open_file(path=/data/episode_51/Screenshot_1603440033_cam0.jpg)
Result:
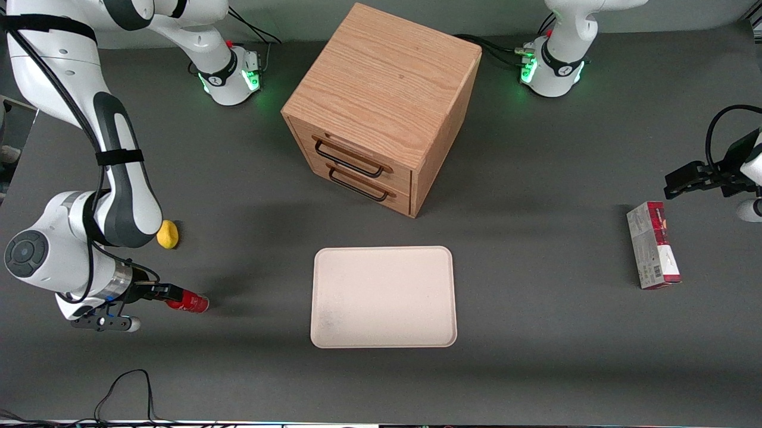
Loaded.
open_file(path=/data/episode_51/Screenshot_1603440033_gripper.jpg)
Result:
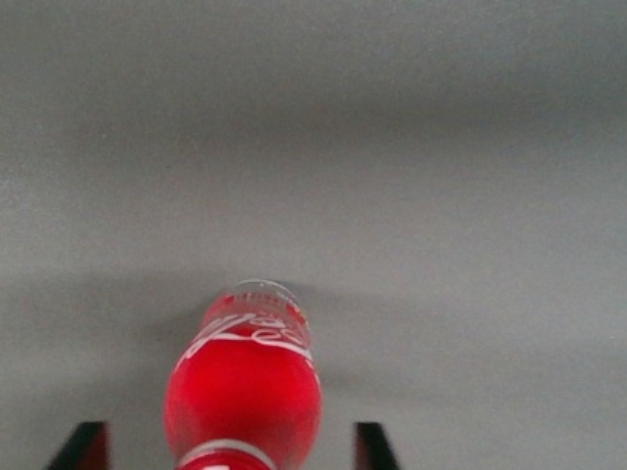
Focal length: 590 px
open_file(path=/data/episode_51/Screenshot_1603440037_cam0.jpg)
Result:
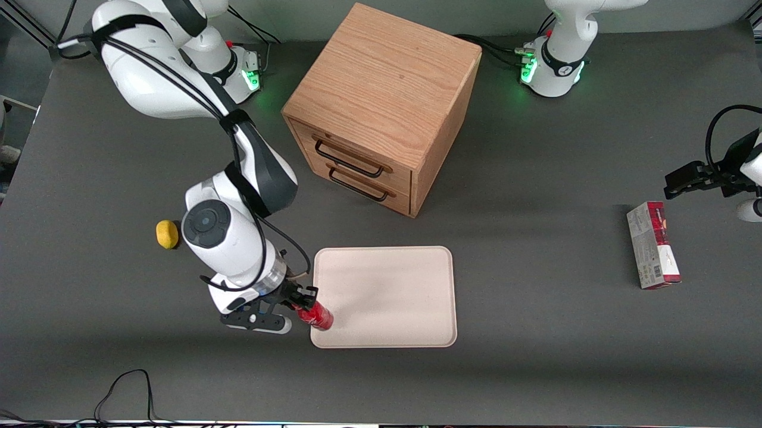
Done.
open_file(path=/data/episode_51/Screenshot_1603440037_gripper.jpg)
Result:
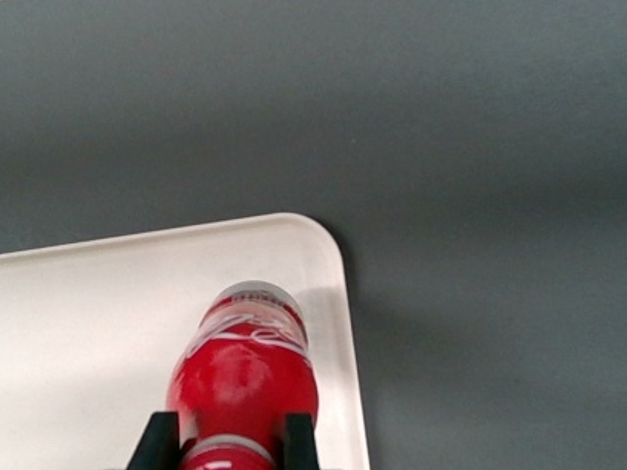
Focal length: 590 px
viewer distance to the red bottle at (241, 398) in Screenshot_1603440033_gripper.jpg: 156 millimetres.
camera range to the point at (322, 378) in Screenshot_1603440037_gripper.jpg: 351 millimetres.
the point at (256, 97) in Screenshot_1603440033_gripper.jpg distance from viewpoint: 283 millimetres.
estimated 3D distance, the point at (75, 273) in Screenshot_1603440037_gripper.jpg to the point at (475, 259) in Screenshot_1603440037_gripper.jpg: 245 millimetres.
